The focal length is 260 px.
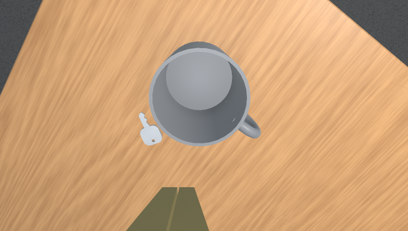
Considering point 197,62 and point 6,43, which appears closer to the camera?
point 197,62

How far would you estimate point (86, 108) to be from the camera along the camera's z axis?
12.58 inches

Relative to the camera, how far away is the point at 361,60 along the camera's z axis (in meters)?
0.308

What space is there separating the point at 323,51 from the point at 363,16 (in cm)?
86.2

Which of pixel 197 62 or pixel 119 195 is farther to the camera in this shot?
pixel 119 195

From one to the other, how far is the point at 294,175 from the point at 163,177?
18.4 cm

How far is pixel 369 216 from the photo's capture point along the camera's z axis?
0.385 meters

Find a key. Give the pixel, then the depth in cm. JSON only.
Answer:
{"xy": [149, 132], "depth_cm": 32.8}

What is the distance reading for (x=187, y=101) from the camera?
0.315 m

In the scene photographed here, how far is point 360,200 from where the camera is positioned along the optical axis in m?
0.375

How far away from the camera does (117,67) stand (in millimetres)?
304

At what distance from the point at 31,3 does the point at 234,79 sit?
991 mm

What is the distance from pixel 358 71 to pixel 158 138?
264 mm

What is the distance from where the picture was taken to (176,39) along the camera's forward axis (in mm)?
295

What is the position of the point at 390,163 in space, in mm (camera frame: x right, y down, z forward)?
(260, 67, 356)

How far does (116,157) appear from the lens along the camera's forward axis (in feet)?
1.124

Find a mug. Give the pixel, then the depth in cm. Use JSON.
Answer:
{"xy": [201, 96], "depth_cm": 31.4}

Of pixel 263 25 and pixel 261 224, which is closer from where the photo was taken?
pixel 263 25

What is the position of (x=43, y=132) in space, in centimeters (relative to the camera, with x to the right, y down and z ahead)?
(-20.7, 2.3, 32.9)
